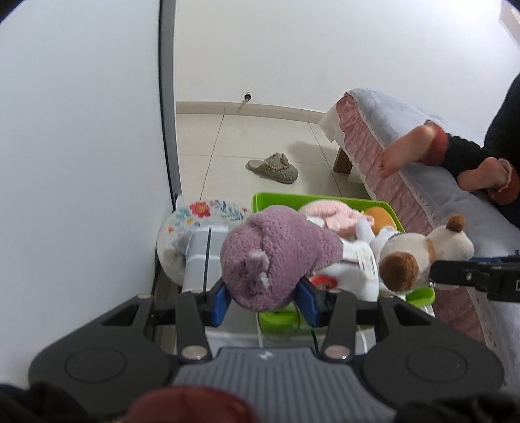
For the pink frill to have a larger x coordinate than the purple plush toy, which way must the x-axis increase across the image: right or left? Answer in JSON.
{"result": "right"}
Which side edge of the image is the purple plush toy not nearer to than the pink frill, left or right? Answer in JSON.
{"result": "right"}
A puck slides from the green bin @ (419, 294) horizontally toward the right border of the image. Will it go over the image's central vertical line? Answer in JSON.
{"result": "no"}
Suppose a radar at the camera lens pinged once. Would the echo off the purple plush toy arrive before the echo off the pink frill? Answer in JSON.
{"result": "yes"}
